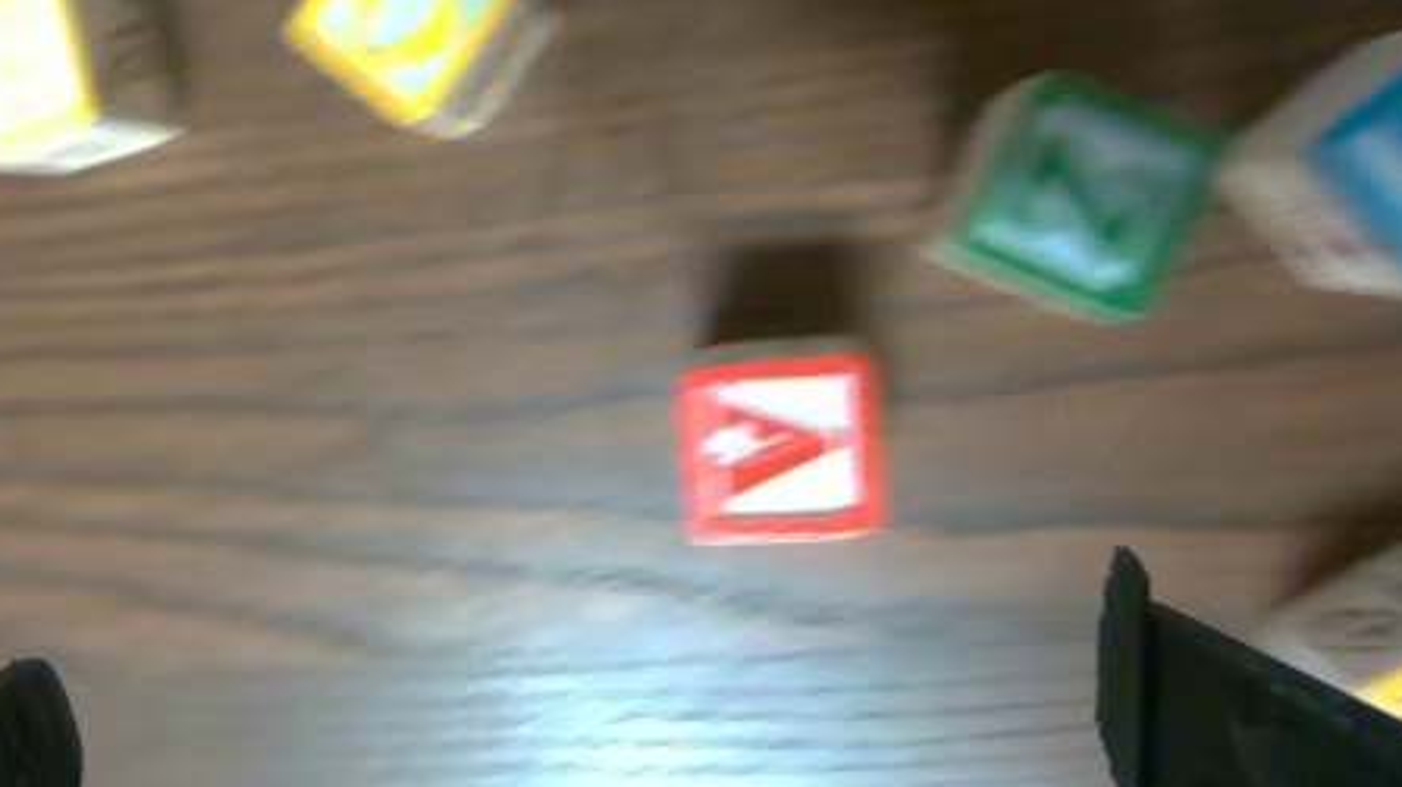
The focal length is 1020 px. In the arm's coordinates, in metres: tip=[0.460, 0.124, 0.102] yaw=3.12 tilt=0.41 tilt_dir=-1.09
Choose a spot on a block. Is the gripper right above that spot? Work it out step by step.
Block: pixel (779, 446)
Spot straight below the gripper: (675, 494)
Error right in the image ≈ 0.021 m
Error up in the image ≈ 0.014 m
Image right, in the arm's axes = (cos(yaw), sin(yaw)) = (cos(3.12), sin(3.12)) = (-1.000, 0.022)
Image up, in the arm's axes = (-sin(yaw), cos(yaw)) = (-0.022, -1.000)
Move = error right × image right + error up × image up = 0.021 × (-1.000, 0.022) + 0.014 × (-0.022, -1.000) = (-0.021, -0.014) m
New position = tip + move = (0.460, 0.124) + (-0.021, -0.014) = (0.439, 0.110) m
Distance to move = √((-0.021)² + (-0.014)²) = 0.025 m
Lined up (within 0.02 m)? 0.025 ≥ 0.02, so no
